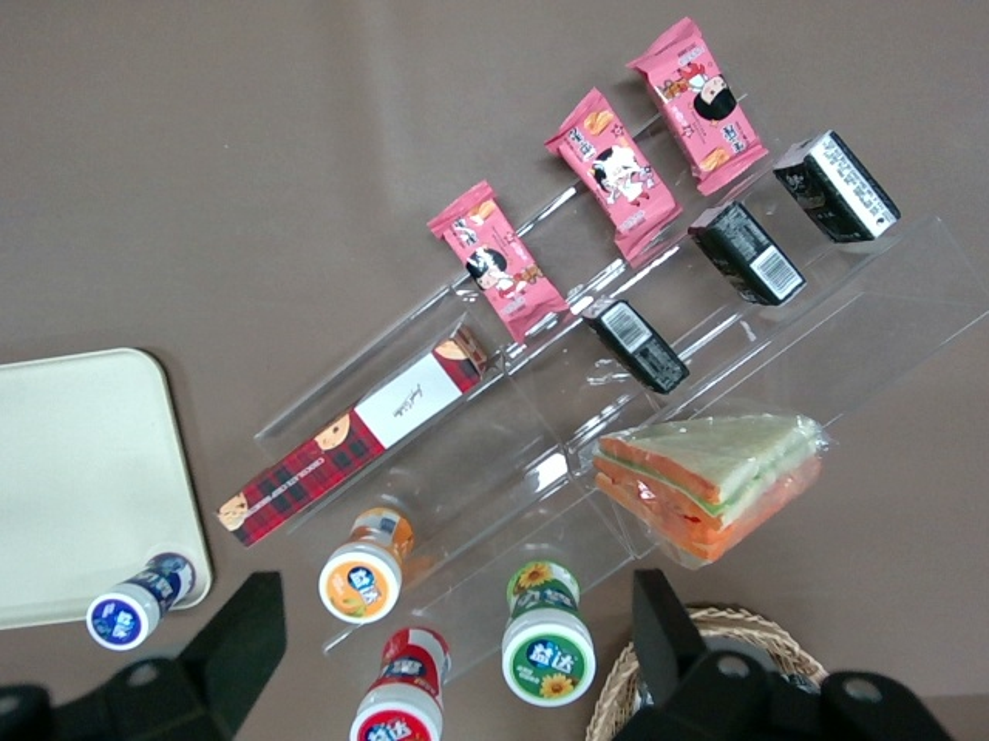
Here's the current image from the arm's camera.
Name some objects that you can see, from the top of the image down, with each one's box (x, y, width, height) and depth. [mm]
pink snack packet: [627, 19, 141, 176]; 445 mm
pink snack packet: [545, 90, 136, 169]; 454 mm
small black box: [774, 131, 127, 111]; 382 mm
pink snack packet: [428, 182, 141, 162]; 473 mm
small black box: [688, 202, 117, 104]; 388 mm
small black box: [581, 298, 108, 96]; 403 mm
red plaid cookie box: [216, 326, 271, 220]; 453 mm
white tray: [0, 349, 212, 279]; 586 mm
wrapped sandwich: [593, 414, 232, 153]; 304 mm
wicker basket: [586, 607, 241, 134]; 541 mm

